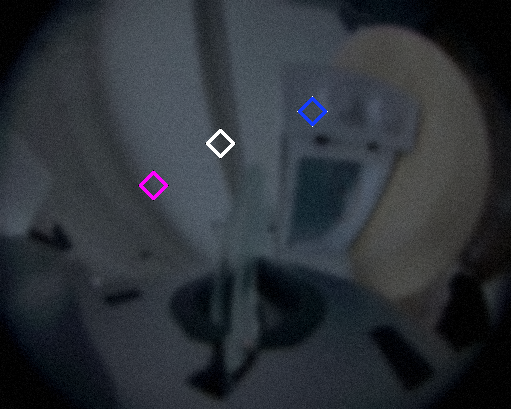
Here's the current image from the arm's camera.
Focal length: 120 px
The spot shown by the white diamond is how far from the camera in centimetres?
Approx. 88.4 centimeters
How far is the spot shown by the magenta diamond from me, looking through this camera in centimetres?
Approx. 129.1 centimeters
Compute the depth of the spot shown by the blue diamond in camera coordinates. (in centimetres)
Approx. 12.5 centimeters
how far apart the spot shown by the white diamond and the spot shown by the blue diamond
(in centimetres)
Approx. 90.9 centimeters
